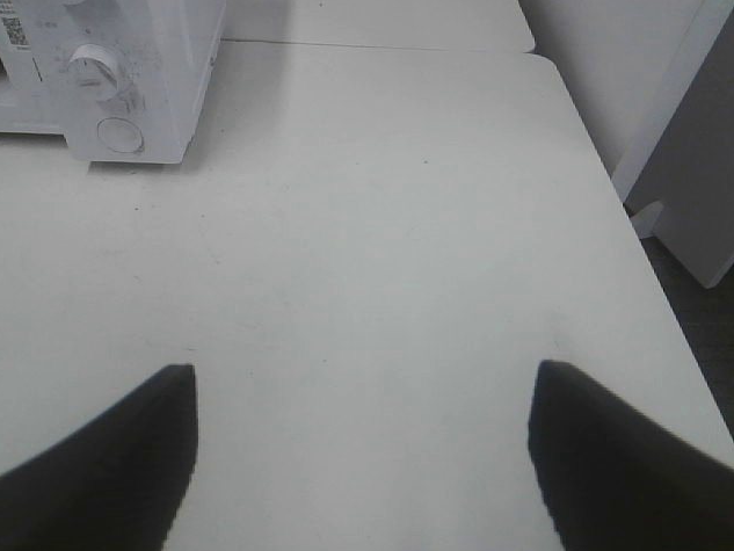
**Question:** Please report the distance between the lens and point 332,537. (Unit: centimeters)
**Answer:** Approximately 32.9 cm

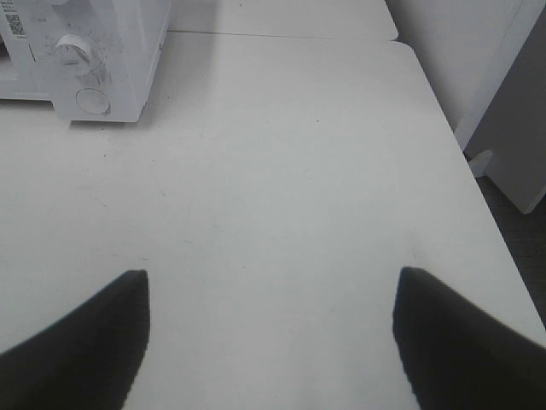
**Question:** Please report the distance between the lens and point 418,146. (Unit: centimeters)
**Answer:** Approximately 53.6 cm

